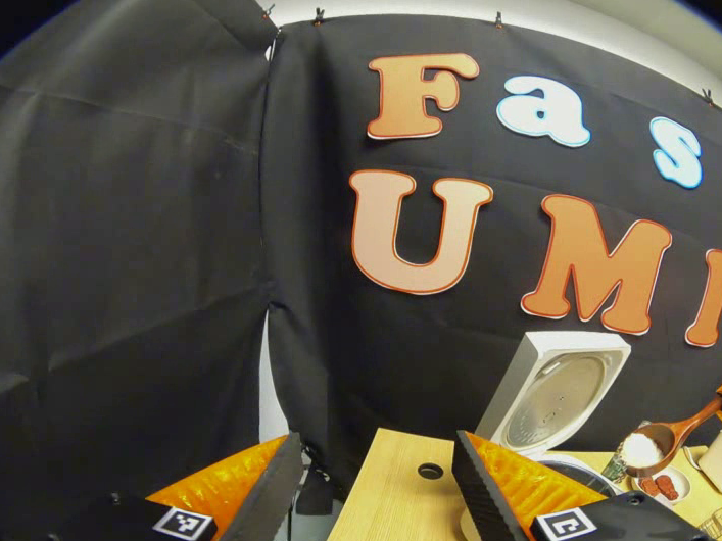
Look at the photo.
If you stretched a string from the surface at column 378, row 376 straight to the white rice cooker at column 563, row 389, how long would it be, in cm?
55.4 cm
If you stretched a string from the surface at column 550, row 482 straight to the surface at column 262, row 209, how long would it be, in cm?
85.8 cm
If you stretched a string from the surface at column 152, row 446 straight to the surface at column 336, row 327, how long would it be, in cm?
60.5 cm
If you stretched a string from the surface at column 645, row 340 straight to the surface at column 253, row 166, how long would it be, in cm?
111.4 cm
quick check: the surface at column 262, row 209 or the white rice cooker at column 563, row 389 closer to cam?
The white rice cooker at column 563, row 389
